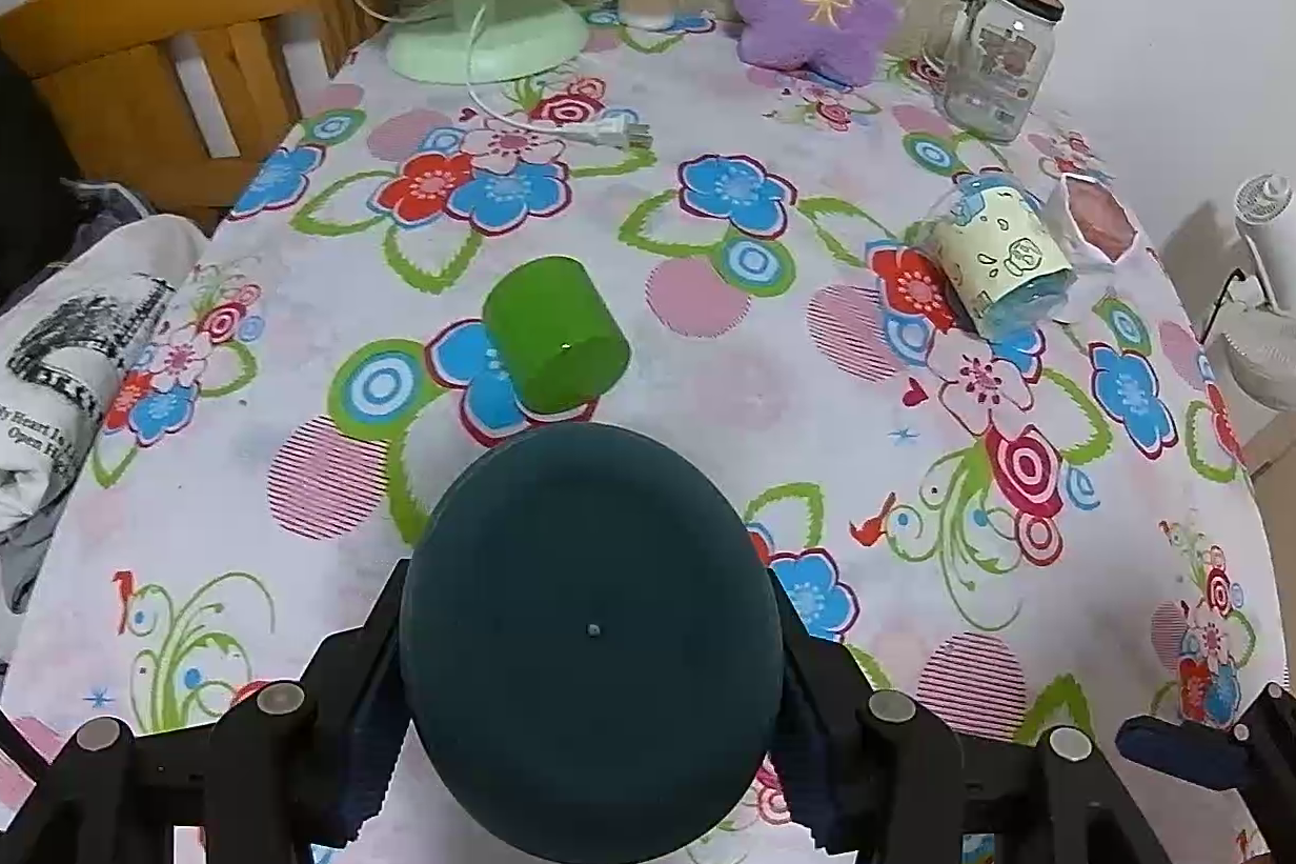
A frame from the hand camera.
Looking at the green cup, how wide is it? about 0.048 meters
